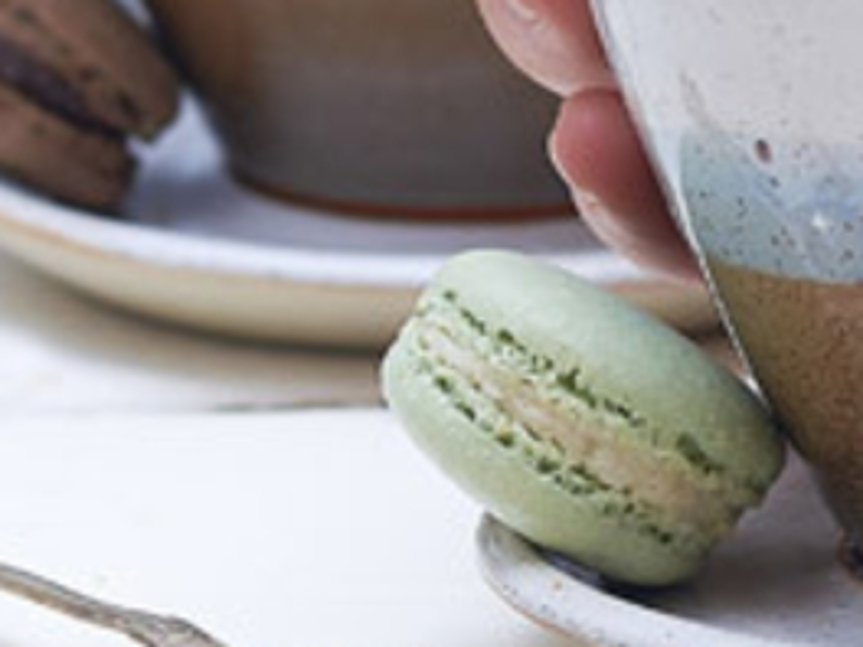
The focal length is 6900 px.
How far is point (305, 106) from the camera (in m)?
0.95
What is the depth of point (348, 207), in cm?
95.3
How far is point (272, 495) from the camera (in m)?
0.84
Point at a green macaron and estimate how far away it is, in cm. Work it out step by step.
Location: (580, 416)
Endpoints: (410, 315), (740, 514)
Apparent size = √((740 - 410)² + (514 - 315)²) = 385 px
Actual size ≈ 4.2 cm
Depth = focal length · actual size / apparent size = 6900 · 4.2 / 385 = 75.3 cm
